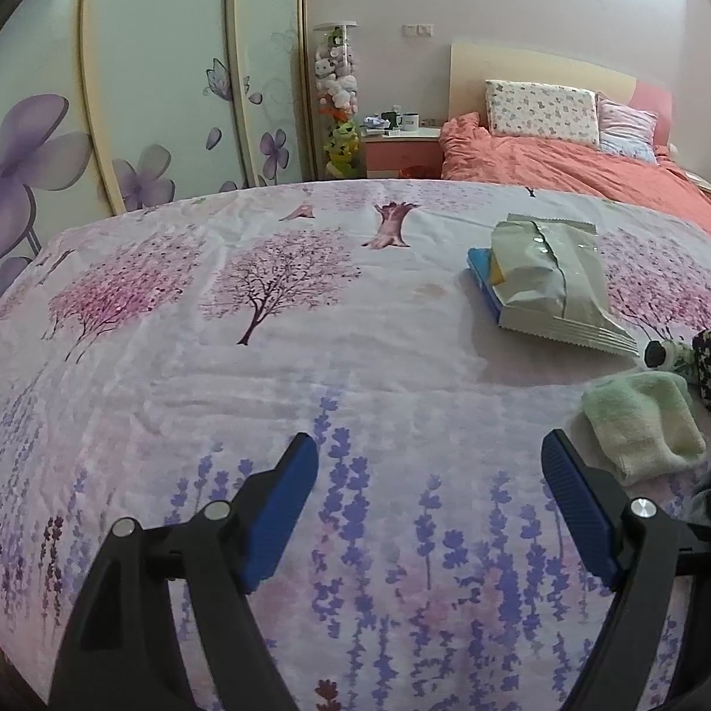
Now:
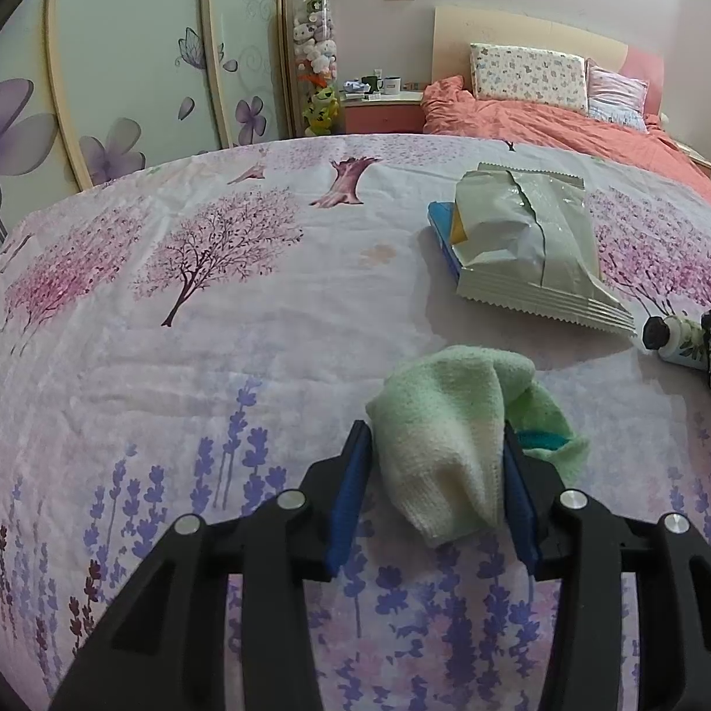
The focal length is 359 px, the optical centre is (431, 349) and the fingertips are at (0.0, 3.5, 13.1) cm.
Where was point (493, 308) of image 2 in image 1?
[526, 336]
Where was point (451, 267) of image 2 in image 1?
[491, 303]
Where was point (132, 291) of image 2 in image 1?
[202, 312]
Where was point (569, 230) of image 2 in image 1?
[584, 274]
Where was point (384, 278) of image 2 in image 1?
[436, 311]
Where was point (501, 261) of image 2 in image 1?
[533, 299]
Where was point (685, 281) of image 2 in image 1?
[683, 311]
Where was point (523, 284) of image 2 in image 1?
[550, 317]
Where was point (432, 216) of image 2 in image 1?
[471, 260]
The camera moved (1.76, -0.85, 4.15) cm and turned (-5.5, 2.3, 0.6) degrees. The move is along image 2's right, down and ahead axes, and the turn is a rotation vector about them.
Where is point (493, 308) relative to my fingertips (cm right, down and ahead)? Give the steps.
Match in image 1: (526, 336)
Lens distortion: too large to triangulate
Estimated depth ≈ 17.4 cm
Right of the camera = (x - centre x) × depth / focal length = (493 - 431) × 17.4 / 359 = 3.0 cm
Down from the camera = (y - centre y) × depth / focal length = (308 - 349) × 17.4 / 359 = -2.0 cm
From the fingertips = (right, down, depth) - fingertips = (3.0, -2.0, 17.4) - (0.0, 3.5, 13.1) = (3.0, -5.5, 4.3) cm
Would closing now pinch that exact spot? no
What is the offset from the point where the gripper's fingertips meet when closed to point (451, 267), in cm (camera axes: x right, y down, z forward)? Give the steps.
Match in image 1: (491, 303)
Lens distortion: small
Without the rotation = (491, 303) rotated by (5.5, -2.3, -0.6) degrees = (476, 267)
Parallax in x = 476 - 451 = 25 px
Pixels from centre = 476 - 431 = 45 px
Depth = (focal length × move right - pixels from centre × move ahead) / parallax = (359 × 1.76 - 45 × 4.15) / 25 = (631.84 - 186.75) / 25 = 445.09 / 25 = 17.8 cm
Right of the camera = (x - centre x) × depth / focal length = (451 - 431) × 17.8 / 359 = 1.0 cm
Down from the camera = (y - centre y) × depth / focal length = (267 - 349) × 17.8 / 359 = -4.1 cm
From the fingertips = (right, down, depth) - fingertips = (1.0, -4.1, 17.8) - (0.0, 3.5, 13.1) = (1.0, -7.6, 4.7) cm
Would closing now pinch that exact spot? no
